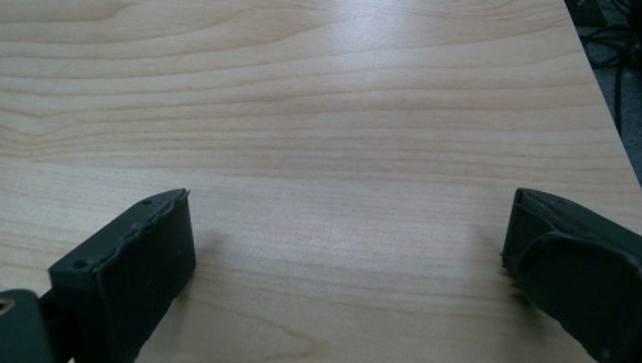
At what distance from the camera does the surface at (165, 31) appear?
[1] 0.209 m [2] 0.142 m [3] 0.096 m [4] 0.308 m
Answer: 2
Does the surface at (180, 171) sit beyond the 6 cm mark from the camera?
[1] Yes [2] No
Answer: 1
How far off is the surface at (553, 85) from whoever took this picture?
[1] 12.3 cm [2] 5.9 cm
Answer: 1
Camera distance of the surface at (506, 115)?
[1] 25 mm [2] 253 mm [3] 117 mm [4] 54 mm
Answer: 3
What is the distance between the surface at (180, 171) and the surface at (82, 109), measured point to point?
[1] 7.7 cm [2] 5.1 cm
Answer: 2
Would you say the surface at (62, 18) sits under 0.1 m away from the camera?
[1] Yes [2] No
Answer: 2
